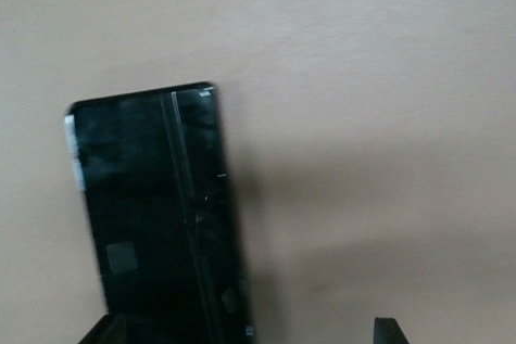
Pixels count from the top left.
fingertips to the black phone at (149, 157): 8.8 cm.
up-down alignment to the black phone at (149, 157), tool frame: 6.4 cm up.
